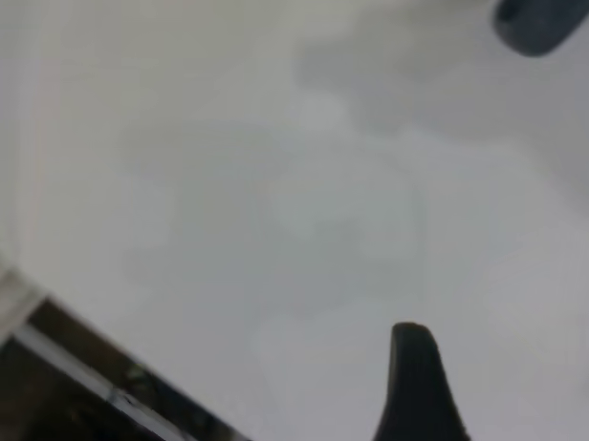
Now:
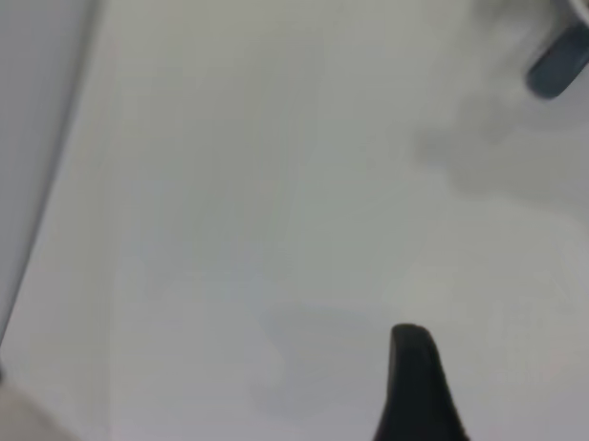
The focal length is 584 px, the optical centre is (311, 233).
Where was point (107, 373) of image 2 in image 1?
[23, 80]
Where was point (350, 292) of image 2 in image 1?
out of view
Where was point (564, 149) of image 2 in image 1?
out of view
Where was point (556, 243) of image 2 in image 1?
out of view
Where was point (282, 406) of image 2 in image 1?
[341, 146]
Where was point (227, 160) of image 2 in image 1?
out of view
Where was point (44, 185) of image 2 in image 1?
out of view
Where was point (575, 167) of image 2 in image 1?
out of view
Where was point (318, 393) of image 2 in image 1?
[413, 125]
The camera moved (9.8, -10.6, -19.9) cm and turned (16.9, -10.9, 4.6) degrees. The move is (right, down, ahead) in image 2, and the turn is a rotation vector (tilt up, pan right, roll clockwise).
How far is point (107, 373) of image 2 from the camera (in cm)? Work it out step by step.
Same point in image 1: (23, 80)
Lens distortion: small
Without the rotation = (23, 80) rotated by (-16.9, 10.9, -4.6) degrees = (153, 277)
Shift in y = 277 − 373 = -96 px
Pixels from centre = 277 − 233 = 44 px
Depth = (focal length × move down − pixels from centre × move ahead) ÷ shift = (584 × (-10.6) − 44 × (-19.9)) ÷ (-96) = (-6190.4 − (-875.6)) ÷ (-96) = -5314.8 ÷ (-96) = 55.4 cm
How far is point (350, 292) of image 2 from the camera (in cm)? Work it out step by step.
Same point in image 1: out of view, so can't triangulate
Depth by eye ≈ 43.4 cm
